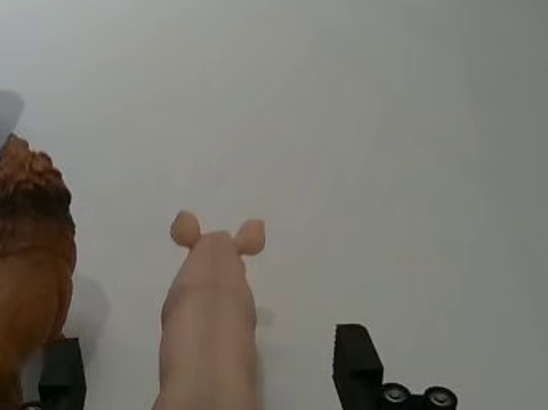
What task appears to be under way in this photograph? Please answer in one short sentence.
A gripper appears to be approaching a toy animal, possibly to pick it up.
Give me the range from the camera to the brown doll seen at <8, 284>. Roughly is fine. Answer in a sentence.
I'd estimate 170 mm.
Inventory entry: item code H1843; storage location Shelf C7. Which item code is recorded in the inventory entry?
Item code H1843
Compared with the surface at <267, 142>, is the surface at <29, 329> closer to the camera? True or false?
True.
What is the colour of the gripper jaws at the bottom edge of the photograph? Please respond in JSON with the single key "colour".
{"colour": "black"}
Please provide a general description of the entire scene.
The photograph shows a pink pig-like figurine, facing away from the camera, between two dark gripper jaws at the bottom of the view. A brown figurine with a textured mane is partly visible at the left edge. The background is a plain, pale surface with soft shadows.
Between the brown doll seen at <8, 284> and the surface at <267, 142>, what's the distance? Roughly is fine. Tell me briefly.
Estimated: 167 mm.
